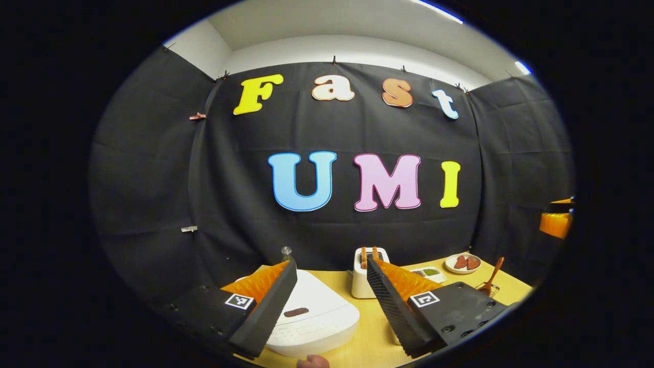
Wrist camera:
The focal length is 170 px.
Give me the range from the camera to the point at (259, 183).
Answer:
About 0.75m.
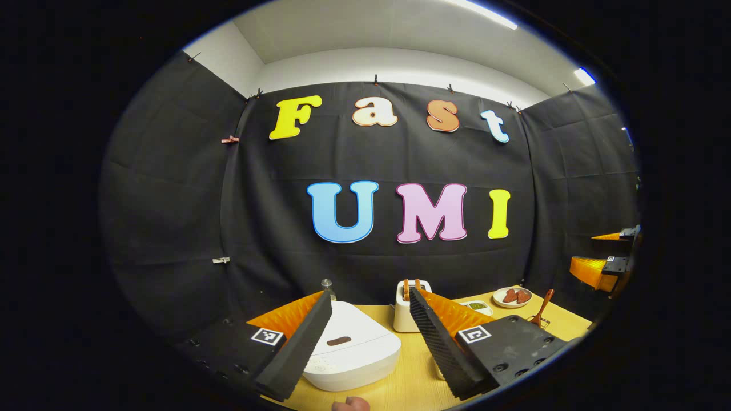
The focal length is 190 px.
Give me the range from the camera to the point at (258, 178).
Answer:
About 0.82m.
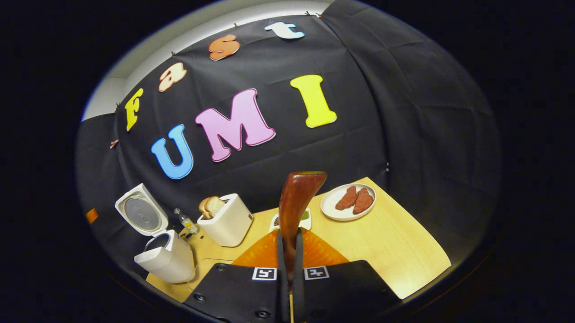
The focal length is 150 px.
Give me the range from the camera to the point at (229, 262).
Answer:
About 0.35m.
